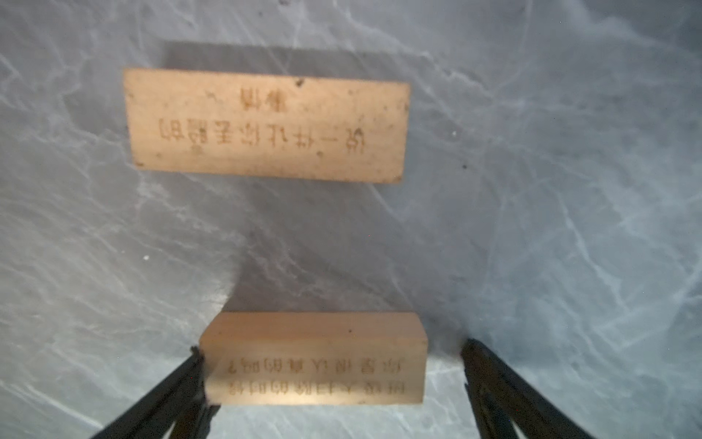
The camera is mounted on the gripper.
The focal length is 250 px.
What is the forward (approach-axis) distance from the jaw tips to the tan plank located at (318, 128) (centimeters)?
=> 0.7 centimeters.
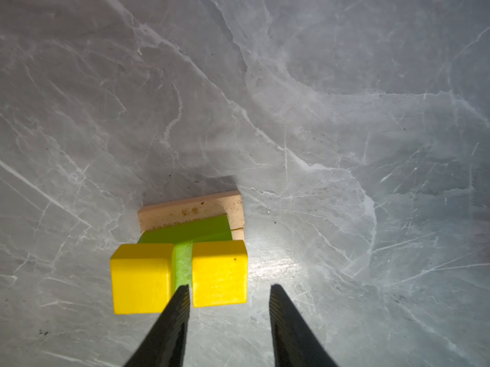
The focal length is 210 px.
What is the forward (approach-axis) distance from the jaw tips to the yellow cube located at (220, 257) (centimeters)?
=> 1.8 centimeters.
